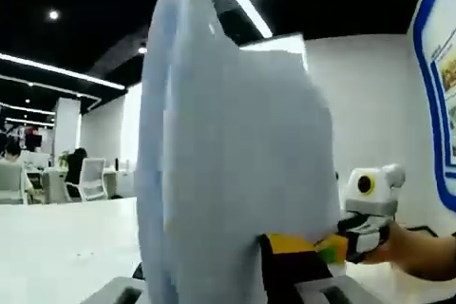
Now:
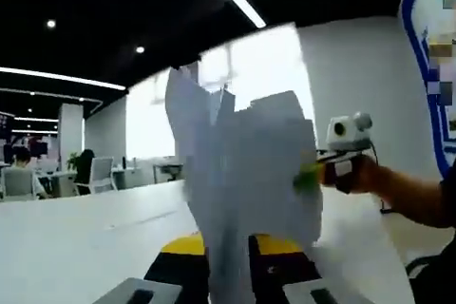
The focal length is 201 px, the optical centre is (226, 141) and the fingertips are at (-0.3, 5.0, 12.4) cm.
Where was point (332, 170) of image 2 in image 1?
[353, 245]
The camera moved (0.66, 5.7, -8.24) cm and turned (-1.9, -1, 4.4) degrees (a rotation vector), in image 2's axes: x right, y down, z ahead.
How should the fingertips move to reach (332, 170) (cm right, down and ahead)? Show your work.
Match in image 1: (353, 245)
Lens distortion: too large to triangulate
Estimated depth: about 30.4 cm
Right of the camera: about 17.8 cm
Down from the camera: about 4.9 cm
Offset = (right, down, depth) - fingertips = (17.8, 4.9, 30.4) - (-0.3, 5.0, 12.4) = (18.1, -0.1, 18.0) cm
If I closed now, would that point be between the fingertips? no
